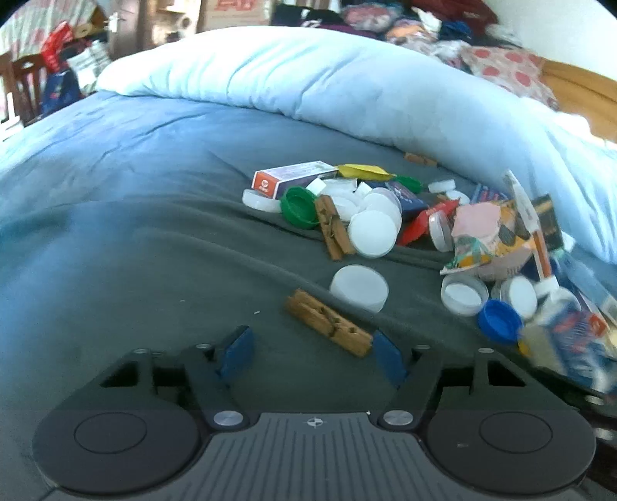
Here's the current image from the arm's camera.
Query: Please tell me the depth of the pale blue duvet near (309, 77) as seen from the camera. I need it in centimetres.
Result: 46.5cm
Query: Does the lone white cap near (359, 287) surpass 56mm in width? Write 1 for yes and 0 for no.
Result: 0
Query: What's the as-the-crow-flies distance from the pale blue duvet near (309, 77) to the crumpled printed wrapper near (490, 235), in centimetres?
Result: 45.2cm
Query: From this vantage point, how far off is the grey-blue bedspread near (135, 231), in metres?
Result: 0.199m
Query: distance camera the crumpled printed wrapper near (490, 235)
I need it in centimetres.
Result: 19.6cm
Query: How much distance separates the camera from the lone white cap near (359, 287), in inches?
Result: 7.4in
